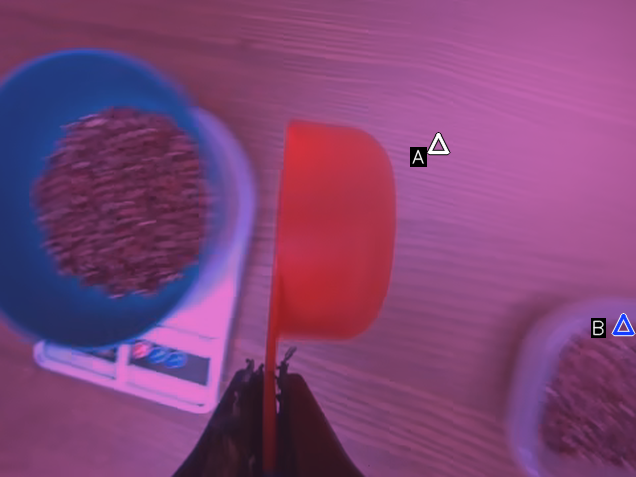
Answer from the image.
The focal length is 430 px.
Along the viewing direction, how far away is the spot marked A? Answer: 12.1 in.
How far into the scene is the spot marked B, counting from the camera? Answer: 10.4 in.
